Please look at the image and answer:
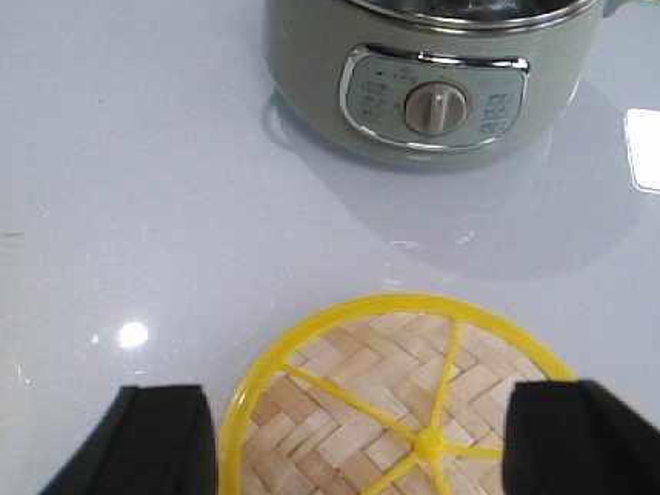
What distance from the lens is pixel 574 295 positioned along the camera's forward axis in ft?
1.681

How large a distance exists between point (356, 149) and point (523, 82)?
0.410 ft

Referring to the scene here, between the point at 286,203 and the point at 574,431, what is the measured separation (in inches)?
17.65

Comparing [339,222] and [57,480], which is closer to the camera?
[57,480]

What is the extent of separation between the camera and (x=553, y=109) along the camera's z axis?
525 mm

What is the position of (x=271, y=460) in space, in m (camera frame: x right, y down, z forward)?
(-0.031, 0.113, 0.404)

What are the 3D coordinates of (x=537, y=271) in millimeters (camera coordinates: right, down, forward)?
(144, 16, 523)

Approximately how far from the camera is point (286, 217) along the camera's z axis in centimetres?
53.4

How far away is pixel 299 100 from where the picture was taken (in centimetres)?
54.5

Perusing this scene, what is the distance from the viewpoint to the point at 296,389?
0.429 metres

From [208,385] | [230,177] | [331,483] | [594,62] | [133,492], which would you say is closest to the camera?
[133,492]

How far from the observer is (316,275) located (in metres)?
0.507

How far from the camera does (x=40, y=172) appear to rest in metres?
0.541

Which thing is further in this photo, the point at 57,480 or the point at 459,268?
the point at 459,268

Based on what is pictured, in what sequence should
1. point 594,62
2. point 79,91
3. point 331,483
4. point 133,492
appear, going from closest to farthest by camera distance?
1. point 133,492
2. point 331,483
3. point 79,91
4. point 594,62

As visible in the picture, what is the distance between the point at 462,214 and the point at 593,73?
0.697 feet

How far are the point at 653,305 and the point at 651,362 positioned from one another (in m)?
0.045

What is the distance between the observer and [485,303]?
504mm

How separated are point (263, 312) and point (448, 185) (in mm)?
176

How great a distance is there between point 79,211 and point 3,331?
99 mm

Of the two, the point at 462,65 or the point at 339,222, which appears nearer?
the point at 462,65

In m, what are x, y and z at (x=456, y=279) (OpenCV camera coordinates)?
(0.086, 0.021, 0.514)

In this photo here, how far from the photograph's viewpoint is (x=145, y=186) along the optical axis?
0.541 metres
